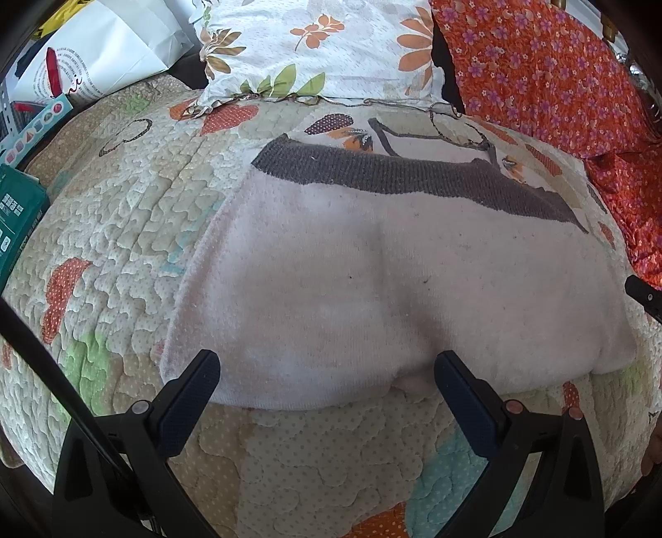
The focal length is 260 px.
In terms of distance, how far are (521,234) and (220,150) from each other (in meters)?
0.319

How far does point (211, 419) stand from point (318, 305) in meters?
0.089

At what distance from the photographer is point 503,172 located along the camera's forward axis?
0.791ft

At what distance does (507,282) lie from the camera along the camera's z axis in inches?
5.31

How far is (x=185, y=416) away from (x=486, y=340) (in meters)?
0.143

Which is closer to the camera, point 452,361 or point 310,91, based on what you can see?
point 452,361

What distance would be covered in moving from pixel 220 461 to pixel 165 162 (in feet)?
0.993

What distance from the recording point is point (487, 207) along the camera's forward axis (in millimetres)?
170

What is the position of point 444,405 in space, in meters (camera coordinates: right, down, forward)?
(0.068, 0.075, 0.123)

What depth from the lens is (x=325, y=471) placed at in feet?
0.334

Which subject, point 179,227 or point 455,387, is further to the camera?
point 179,227

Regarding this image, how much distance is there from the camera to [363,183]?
187mm

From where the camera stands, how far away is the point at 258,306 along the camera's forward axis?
13.9 cm

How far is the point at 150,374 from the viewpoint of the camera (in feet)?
0.395

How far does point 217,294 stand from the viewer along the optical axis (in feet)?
0.463

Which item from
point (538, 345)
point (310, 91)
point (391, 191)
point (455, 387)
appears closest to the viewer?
point (455, 387)

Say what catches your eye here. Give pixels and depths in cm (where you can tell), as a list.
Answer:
- quilted bedspread (137, 232): 18.6 cm
- dark grey ribbed band (414, 178)
- floral pillow (323, 50)
- small pale pink garment (372, 290): 13.9 cm
- white paper bag (99, 54)
- green box (17, 219)

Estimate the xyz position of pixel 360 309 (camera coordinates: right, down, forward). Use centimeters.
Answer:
(1.7, 1.7, 13.4)
